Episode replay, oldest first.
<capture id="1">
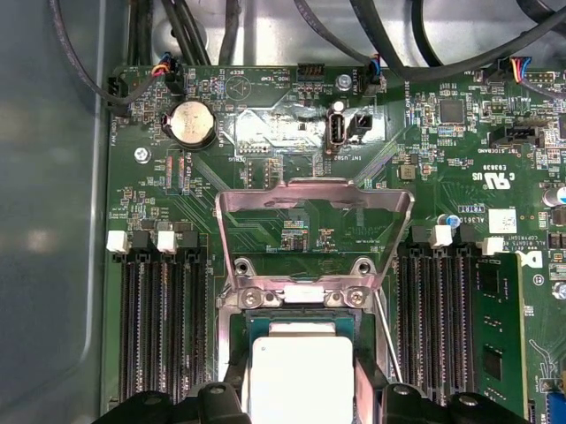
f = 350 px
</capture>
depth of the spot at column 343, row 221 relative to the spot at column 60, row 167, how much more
The gap is 31 mm.
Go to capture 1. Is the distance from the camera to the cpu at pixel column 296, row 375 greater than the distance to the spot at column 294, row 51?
No
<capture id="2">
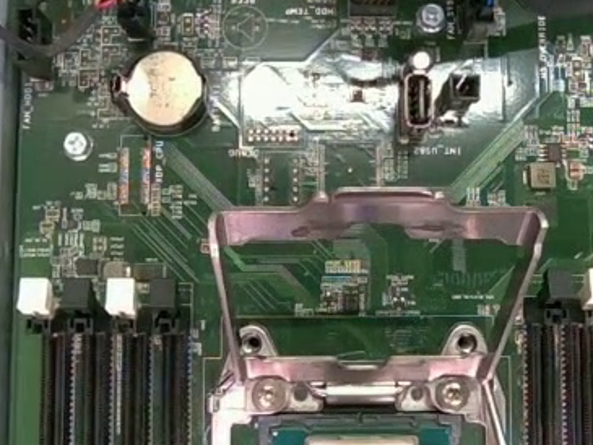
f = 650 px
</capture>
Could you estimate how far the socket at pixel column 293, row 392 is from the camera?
Somewhere near 161 mm.
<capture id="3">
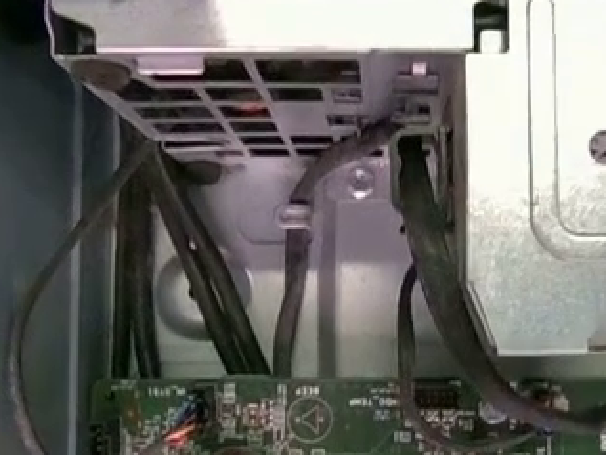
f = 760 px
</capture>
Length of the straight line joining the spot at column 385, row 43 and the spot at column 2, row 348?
That's roughly 106 mm.
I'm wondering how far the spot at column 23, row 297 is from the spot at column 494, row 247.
Roughly 112 mm in a straight line.
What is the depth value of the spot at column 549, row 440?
Maybe 199 mm.
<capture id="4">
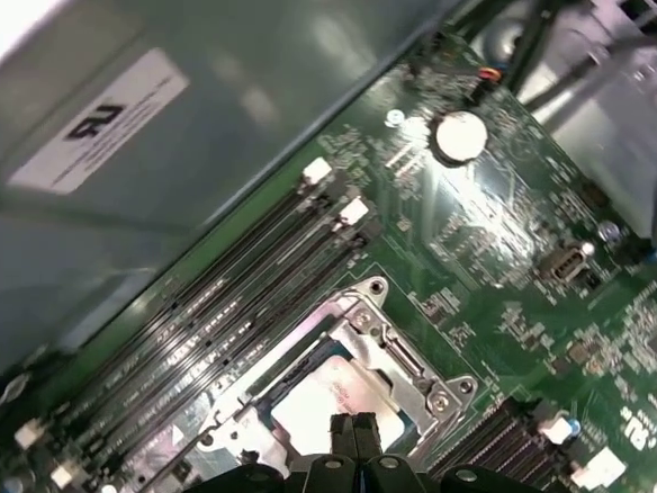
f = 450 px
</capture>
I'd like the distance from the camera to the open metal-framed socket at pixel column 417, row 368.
About 180 mm from the camera.
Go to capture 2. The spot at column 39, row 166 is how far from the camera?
175 mm or so.
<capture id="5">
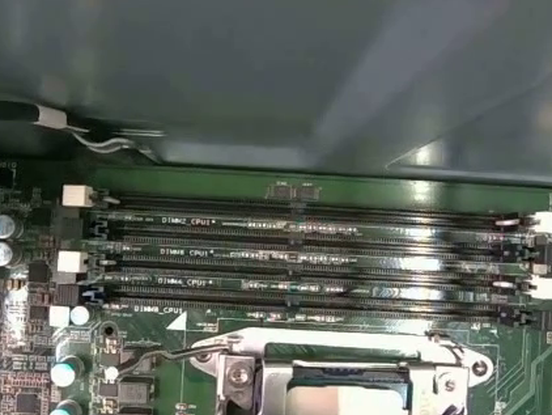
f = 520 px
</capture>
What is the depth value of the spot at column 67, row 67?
The camera is 101 mm from the spot at column 67, row 67.
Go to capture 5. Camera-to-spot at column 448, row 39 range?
81 mm or so.
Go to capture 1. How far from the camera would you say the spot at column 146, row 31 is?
It's 184 mm away.
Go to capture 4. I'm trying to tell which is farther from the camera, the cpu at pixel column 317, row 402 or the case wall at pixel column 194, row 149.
I'd go with the cpu.
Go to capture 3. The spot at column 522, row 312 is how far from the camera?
Around 125 mm.
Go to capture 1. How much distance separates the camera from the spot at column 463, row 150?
About 167 mm.
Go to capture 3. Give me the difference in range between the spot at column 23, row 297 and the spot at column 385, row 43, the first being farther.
The spot at column 23, row 297 sits 46 mm further back.
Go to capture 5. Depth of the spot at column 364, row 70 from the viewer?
95 mm, roughly.
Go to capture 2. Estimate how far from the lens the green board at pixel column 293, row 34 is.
About 178 mm from the camera.
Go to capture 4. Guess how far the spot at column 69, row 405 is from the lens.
Depth: 180 mm.
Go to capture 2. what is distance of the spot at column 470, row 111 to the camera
It's about 175 mm away.
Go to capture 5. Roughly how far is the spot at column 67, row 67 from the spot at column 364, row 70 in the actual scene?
The distance is about 57 mm.
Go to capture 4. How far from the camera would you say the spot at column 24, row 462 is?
Roughly 183 mm from the viewpoint.
